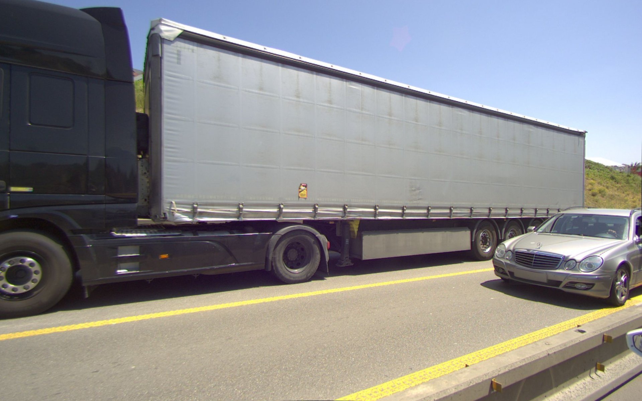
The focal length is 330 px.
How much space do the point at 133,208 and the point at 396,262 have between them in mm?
5670

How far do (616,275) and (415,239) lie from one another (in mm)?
3488

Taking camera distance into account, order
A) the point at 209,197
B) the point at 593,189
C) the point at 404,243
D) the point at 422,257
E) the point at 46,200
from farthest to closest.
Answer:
1. the point at 593,189
2. the point at 422,257
3. the point at 404,243
4. the point at 209,197
5. the point at 46,200

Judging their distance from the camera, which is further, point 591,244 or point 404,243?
point 404,243

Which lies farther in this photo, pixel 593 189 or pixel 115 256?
pixel 593 189

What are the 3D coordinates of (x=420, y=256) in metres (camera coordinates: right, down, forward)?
(2.65, 1.40, 9.00)

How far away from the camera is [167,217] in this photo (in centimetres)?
480

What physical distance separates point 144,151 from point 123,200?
720 millimetres

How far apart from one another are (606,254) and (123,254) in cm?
749

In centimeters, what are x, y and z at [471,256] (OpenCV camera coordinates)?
(414, 144, 921)

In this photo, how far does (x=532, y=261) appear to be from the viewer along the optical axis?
232 inches

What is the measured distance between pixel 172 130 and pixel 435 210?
5.85 m

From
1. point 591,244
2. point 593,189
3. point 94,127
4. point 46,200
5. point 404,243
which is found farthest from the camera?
point 593,189

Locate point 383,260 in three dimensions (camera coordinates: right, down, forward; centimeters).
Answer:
(146, 134, 801)

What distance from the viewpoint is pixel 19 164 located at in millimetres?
3983

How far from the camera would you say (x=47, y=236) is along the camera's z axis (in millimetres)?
4187

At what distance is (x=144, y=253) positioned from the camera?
546 cm

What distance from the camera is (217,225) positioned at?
18.6ft

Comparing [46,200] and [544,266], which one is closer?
[46,200]

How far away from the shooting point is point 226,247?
5.21 metres

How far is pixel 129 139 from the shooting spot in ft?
14.9

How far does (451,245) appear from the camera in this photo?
8.32m

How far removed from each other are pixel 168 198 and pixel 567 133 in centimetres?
1257
